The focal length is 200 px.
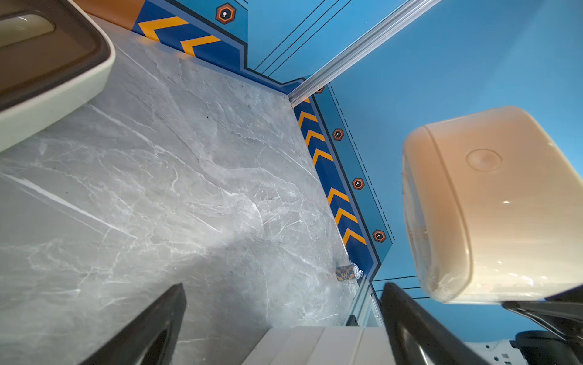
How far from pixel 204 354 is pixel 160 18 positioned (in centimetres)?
54.5

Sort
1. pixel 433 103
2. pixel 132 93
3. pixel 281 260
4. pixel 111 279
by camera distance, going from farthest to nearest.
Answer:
pixel 433 103
pixel 281 260
pixel 132 93
pixel 111 279

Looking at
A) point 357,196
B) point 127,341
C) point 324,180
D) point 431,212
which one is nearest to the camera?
point 127,341

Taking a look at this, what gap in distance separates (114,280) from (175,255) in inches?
2.89

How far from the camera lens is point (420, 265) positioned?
0.178 metres

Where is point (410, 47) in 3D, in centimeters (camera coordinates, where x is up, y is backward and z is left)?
(38.8, -64.5, -39.6)

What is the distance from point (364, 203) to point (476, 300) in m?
0.651

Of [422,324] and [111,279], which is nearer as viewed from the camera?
[422,324]

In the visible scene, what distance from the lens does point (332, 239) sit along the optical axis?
69.5cm

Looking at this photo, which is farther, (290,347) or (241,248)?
(241,248)

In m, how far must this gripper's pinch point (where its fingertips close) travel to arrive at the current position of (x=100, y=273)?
0.257

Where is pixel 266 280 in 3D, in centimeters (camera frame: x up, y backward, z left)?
(-19.2, -41.6, 3.8)

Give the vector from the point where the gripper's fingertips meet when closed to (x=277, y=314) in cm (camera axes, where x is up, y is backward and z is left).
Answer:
(-20.2, -31.3, 1.6)

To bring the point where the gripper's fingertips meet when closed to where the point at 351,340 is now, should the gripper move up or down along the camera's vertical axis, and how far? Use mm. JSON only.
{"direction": "down", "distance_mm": 149}

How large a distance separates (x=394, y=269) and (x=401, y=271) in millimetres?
21

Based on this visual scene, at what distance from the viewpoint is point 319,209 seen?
27.50 inches

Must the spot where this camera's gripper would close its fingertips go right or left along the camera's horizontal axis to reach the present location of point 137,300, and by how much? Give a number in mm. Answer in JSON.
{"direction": "left", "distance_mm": 181}

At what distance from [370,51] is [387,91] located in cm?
14.6

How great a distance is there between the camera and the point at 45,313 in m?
0.195

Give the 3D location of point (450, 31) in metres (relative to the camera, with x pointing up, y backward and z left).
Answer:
(0.396, -0.587, -0.476)

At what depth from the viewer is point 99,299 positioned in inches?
8.85

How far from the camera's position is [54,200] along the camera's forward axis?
0.736 ft

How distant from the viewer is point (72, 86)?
0.713ft

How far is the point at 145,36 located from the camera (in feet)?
1.357

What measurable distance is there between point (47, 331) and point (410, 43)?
3.068 feet

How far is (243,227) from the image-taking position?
0.416 metres

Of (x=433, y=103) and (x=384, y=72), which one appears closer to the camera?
(x=433, y=103)
